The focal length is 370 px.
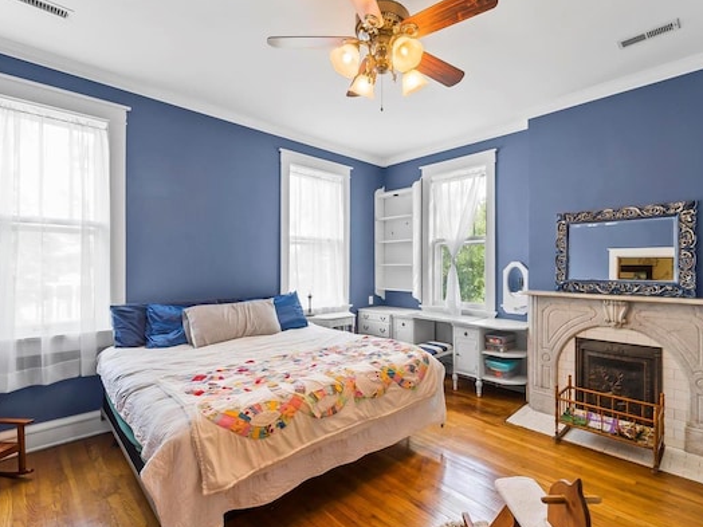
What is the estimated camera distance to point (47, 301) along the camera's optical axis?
114 inches

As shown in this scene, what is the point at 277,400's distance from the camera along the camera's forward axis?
1931 mm

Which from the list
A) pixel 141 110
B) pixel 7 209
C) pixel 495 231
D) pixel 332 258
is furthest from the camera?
pixel 332 258

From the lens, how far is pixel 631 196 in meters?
2.90

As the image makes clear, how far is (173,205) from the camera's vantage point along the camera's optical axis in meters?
3.55

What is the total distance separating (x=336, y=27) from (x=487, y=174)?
2395mm

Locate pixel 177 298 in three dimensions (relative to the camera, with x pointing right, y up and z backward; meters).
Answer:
(-1.59, -0.33, -3.57)

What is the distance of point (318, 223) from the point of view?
468cm

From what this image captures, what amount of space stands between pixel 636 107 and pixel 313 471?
3591 mm

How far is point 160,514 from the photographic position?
1583 mm

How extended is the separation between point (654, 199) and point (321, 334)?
9.69 feet

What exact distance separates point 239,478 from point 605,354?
9.39ft

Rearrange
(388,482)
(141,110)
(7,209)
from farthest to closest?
(141,110)
(7,209)
(388,482)

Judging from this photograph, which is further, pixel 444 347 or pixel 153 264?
pixel 444 347

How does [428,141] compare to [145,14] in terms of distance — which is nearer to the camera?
[145,14]

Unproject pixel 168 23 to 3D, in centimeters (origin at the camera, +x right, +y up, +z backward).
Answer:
(-115, 153, -251)

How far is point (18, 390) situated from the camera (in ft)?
9.30

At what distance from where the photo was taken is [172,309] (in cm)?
324

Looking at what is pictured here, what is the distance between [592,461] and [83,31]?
177 inches

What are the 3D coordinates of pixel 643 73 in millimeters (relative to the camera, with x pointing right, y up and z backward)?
(2302, 1498, -2809)

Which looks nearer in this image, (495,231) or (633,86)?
(633,86)

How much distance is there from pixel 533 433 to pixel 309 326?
223 centimetres

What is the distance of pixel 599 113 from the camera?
3.10 meters
